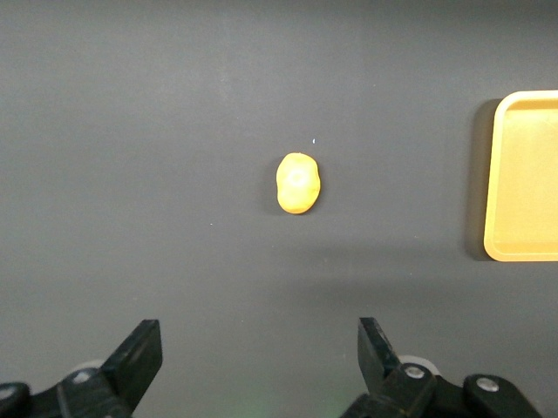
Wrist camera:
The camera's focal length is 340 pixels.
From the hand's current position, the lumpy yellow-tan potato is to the right.
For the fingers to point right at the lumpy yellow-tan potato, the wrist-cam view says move up.
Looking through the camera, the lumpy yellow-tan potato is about 20.0 inches away.
